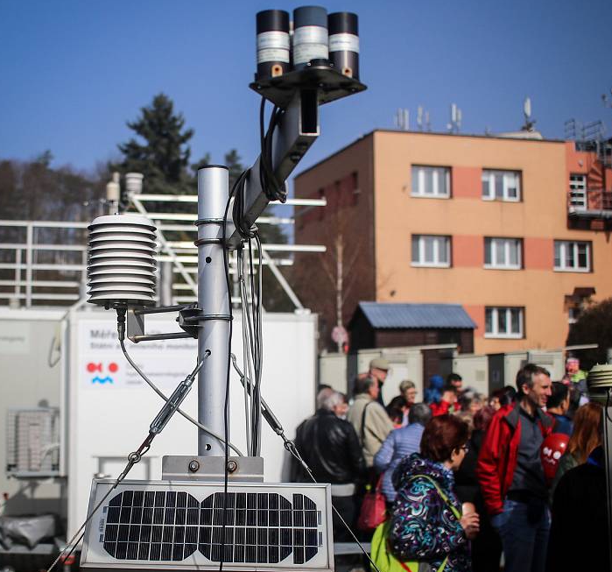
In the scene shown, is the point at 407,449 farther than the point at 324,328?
No

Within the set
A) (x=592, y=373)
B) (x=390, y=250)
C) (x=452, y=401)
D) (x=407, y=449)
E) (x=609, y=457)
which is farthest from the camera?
(x=390, y=250)

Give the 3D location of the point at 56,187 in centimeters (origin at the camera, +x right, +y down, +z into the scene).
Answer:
(-1575, -624, 5879)

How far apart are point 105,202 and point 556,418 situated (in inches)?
194

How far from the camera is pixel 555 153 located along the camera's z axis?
4423 cm

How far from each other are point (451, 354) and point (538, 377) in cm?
1531

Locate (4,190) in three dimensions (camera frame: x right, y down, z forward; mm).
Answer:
(-17936, -5683, 55466)

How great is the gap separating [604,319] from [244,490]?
121ft

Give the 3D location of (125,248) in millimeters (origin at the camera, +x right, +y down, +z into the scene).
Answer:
(-701, -146, 3618)

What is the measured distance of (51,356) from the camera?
10.1 m

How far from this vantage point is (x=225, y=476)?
11.2 feet

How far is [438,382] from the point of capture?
15.0 metres

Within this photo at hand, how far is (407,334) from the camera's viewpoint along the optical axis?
38.0 m

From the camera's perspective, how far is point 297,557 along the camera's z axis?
331 centimetres

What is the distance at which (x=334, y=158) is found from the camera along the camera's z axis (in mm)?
46410

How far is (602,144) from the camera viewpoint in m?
45.6

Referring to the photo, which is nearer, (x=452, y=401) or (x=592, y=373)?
(x=592, y=373)

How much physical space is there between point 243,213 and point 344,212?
39.9 m

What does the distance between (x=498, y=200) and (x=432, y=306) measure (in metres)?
7.11

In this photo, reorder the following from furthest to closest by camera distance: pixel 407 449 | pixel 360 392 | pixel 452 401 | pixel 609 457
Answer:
pixel 452 401 > pixel 360 392 > pixel 407 449 > pixel 609 457

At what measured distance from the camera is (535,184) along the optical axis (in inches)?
1734

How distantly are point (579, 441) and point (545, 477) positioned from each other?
1711 millimetres

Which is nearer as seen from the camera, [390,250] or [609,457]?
[609,457]
